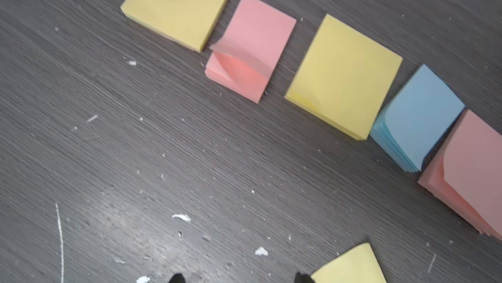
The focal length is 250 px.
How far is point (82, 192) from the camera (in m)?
0.216
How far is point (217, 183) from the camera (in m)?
0.220
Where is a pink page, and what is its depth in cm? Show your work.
Position in the image: (247, 54)
Opposite edges: (228, 87), (270, 6)
Apparent span = sqrt((270 - 228)**2 + (87 - 6)**2) = 91 px
Actual span ~ 7.9 cm
Distance from the camera = focal length * actual span / apparent span = 250 * 7.9 / 91 = 21.7 cm
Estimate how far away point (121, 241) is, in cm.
21.6
